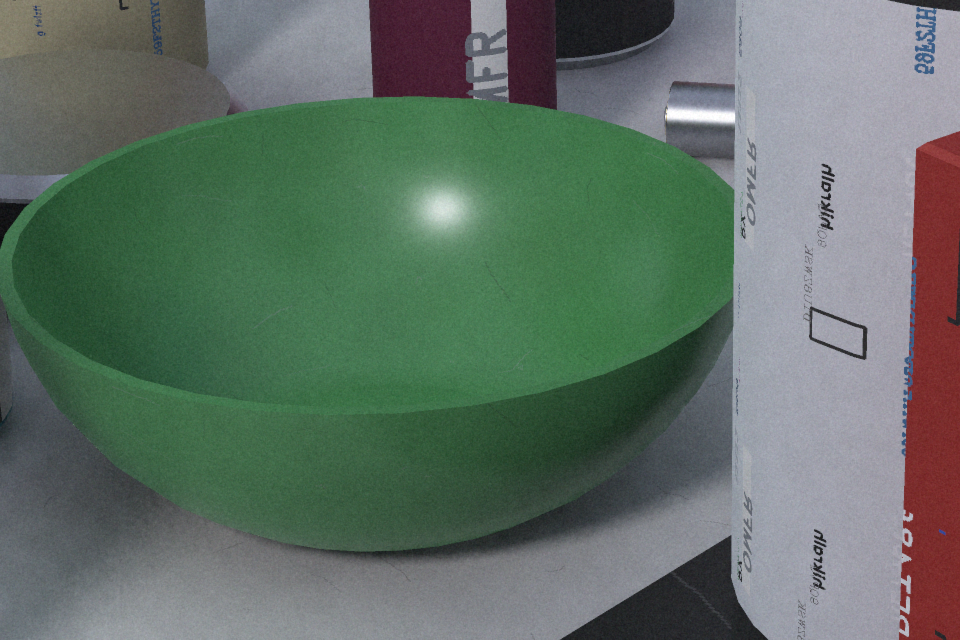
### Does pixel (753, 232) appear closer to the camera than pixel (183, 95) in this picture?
yes

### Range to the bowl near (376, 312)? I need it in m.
0.698

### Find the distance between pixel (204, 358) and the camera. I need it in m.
0.681

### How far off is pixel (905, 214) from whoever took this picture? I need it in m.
0.465

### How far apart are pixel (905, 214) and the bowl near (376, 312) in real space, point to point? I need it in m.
0.248

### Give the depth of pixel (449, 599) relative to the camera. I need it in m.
0.611

